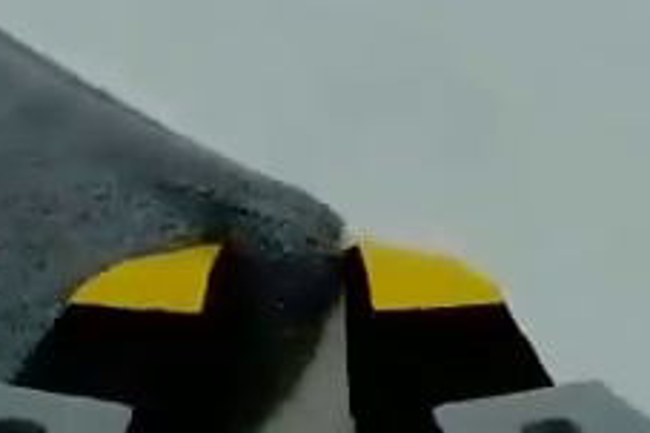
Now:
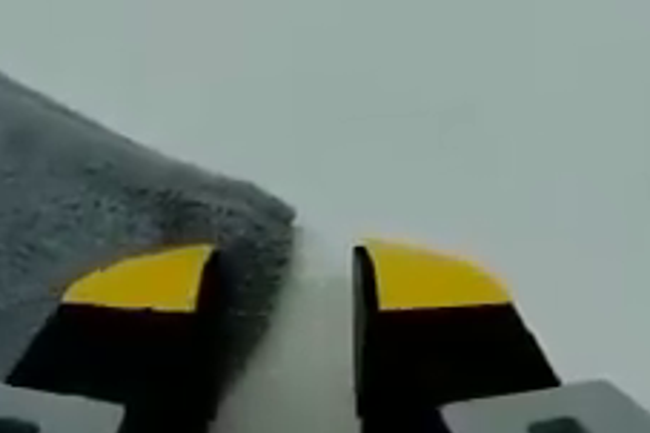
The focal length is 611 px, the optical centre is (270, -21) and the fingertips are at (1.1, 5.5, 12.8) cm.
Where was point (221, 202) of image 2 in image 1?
[272, 211]
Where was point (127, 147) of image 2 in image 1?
[159, 135]
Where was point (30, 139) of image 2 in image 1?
[47, 116]
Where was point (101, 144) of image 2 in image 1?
[129, 129]
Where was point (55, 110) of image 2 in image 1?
[77, 86]
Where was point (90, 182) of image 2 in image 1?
[117, 171]
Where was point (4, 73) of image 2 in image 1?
[17, 37]
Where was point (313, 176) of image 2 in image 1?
[347, 174]
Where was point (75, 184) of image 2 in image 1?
[100, 173]
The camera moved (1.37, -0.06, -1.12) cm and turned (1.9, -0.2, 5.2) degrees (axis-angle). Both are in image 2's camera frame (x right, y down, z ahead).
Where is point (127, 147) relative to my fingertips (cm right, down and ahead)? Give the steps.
Match in image 1: (159, 135)
Lens distortion: too large to triangulate
Depth by eye: about 16.2 cm
Right of the camera: about -4.0 cm
Down from the camera: about 4.7 cm
Offset = (right, down, depth) - fingertips = (-4.0, 4.7, 16.2) - (1.1, 5.5, 12.8) = (-5.1, -0.8, 3.4) cm
Between the fingers? no
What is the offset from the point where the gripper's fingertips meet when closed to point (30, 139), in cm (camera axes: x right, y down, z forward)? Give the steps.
Match in image 1: (47, 116)
Lens distortion: too large to triangulate
Depth by eye: about 17.2 cm
Right of the camera: about -7.4 cm
Down from the camera: about 4.9 cm
Offset = (right, down, depth) - fingertips = (-7.4, 4.9, 17.2) - (1.1, 5.5, 12.8) = (-8.5, -0.6, 4.4) cm
Between the fingers? no
